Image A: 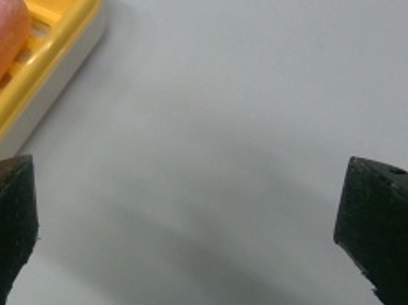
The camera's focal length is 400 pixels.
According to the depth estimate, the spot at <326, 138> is 20.1 cm from the camera.
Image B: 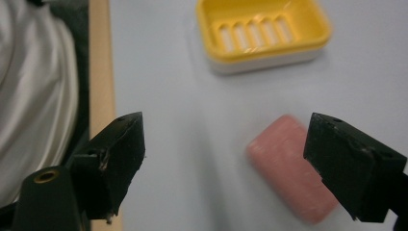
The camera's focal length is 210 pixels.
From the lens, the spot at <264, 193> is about 18.3 cm away.
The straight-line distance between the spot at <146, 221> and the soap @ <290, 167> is 12.6 cm.
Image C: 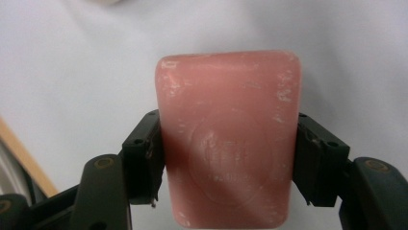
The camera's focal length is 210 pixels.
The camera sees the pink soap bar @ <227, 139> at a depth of 6.6 cm.
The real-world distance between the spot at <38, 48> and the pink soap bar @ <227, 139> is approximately 14.9 cm.
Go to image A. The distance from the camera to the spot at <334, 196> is 19.0 cm.
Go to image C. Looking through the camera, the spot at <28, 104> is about 14.8 cm away.
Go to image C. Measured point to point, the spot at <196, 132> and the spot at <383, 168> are 5.7 cm apart.
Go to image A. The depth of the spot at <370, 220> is 9.2 cm.
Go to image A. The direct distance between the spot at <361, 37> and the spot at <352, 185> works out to 15.3 cm.
